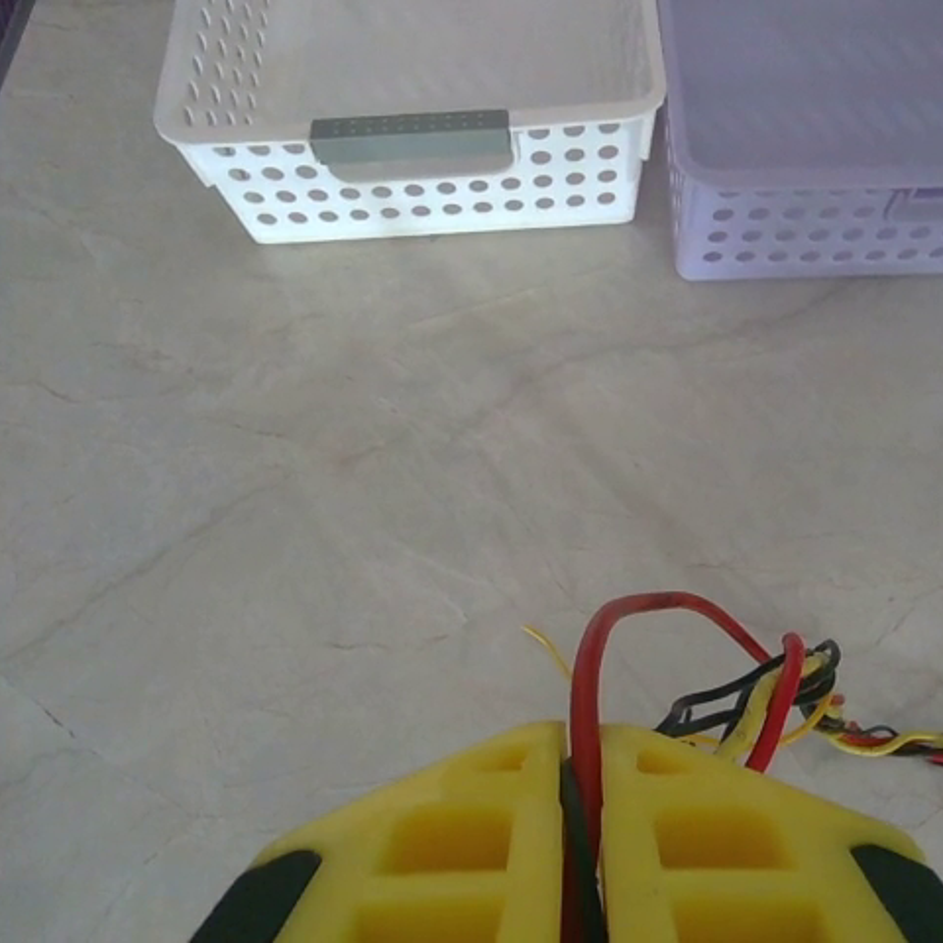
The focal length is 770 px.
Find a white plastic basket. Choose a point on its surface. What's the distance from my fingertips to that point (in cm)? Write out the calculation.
Where the fingertips would meet: pixel (582, 766), depth ≈ 9.3 cm
White plastic basket: pixel (279, 126), depth ≈ 30.8 cm
Ahead = object depth − fingertip depth = 30.8 − 9.3 = 21.5 cm
Right of the fingertips ≈ -12.0 cm
Down from the fingertips ≈ -17.5 cm
Distance = √(ahead² + right² + down²) = √(21.5² + (-12.0)² + (-17.5)²) = 30.2 cm
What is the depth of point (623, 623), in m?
0.313
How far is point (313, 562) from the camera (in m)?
0.325
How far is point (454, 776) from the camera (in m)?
0.077
